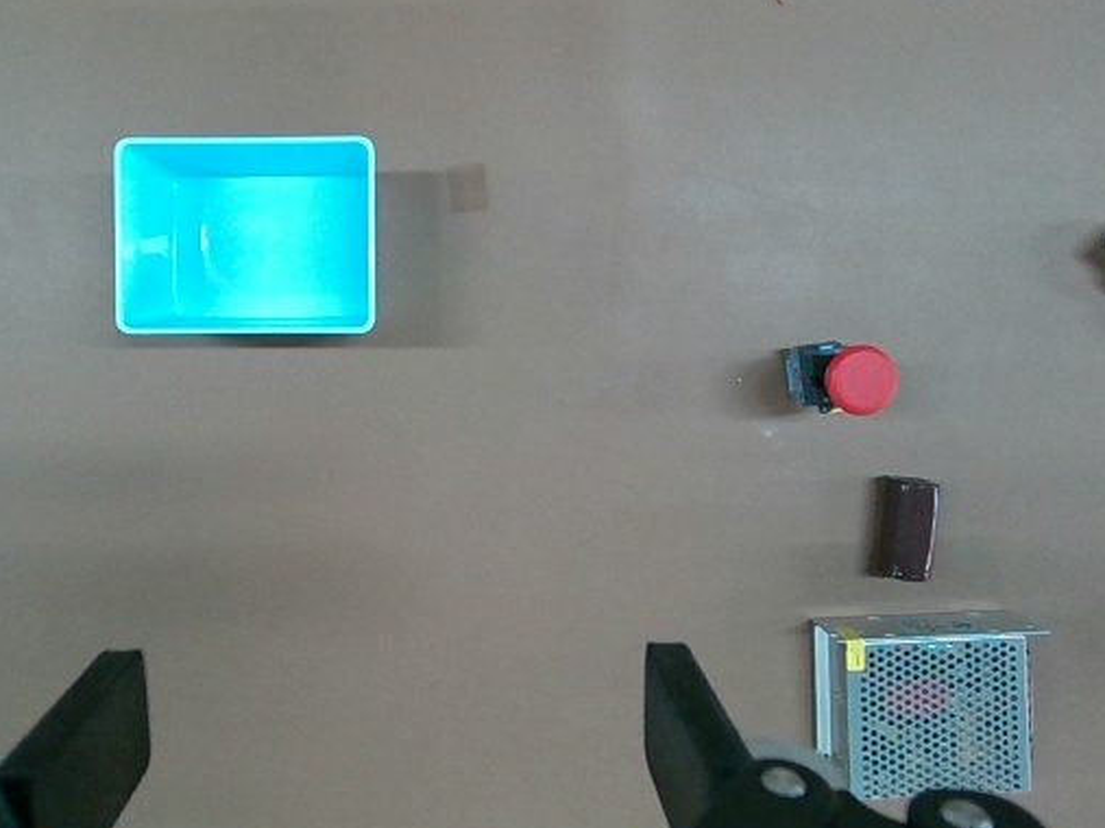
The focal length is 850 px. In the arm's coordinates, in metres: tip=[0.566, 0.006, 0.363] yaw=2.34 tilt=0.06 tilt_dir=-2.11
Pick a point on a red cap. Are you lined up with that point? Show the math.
Red cap: at (861, 380)
Spot straight below the gripper: (447, 426)
Gap right in the image ≈ 0.227 m
Gap up in the image ≈ 0.031 m
Image right, in the arm's axes = (cos(yaw), sin(yaw)) = (cos(2.34), sin(2.34)) = (-0.696, 0.718)
Image up, in the arm's axes = (-sin(yaw), cos(yaw)) = (-0.718, -0.696)
Move = gap right × image right + gap up × image up = 0.227 × (-0.696, 0.718) + 0.031 × (-0.718, -0.696) = (-0.180, 0.141) m
New position = tip + move = (0.566, 0.006) + (-0.180, 0.141) = (0.386, 0.147) m
Length of the move = √((-0.180)² + 0.141²) = 0.229 m
Lined up (within 0.02 m)? 0.229 ≥ 0.02, so no
